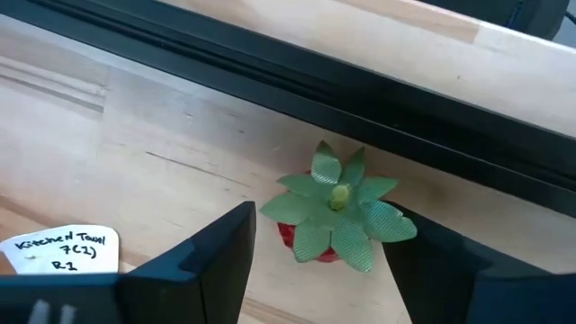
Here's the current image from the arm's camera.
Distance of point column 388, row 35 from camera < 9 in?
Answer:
Yep
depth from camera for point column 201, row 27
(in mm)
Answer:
103 mm
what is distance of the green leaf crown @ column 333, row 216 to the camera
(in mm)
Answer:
85 mm
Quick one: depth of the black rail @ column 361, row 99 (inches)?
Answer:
3.9 in
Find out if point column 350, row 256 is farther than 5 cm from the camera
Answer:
Yep
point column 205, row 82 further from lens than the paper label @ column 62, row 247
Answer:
Nope
